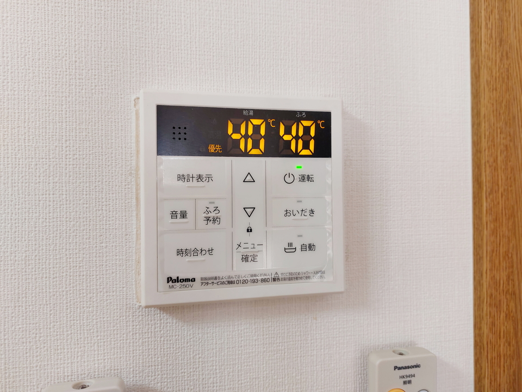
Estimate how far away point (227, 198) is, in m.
0.210
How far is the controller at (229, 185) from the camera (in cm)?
22.0
